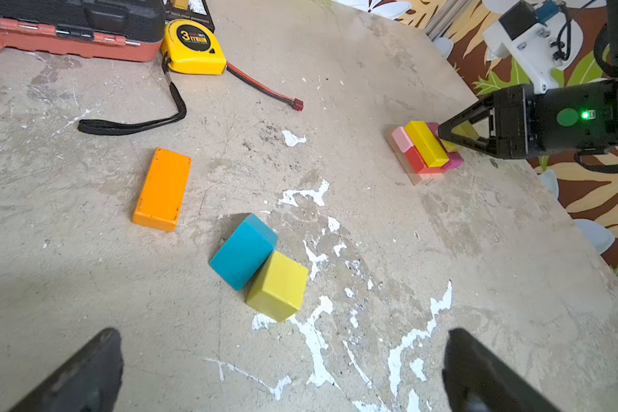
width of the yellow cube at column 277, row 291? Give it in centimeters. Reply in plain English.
About 3.4cm across.
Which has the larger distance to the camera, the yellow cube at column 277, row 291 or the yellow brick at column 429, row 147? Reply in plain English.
It would be the yellow brick.
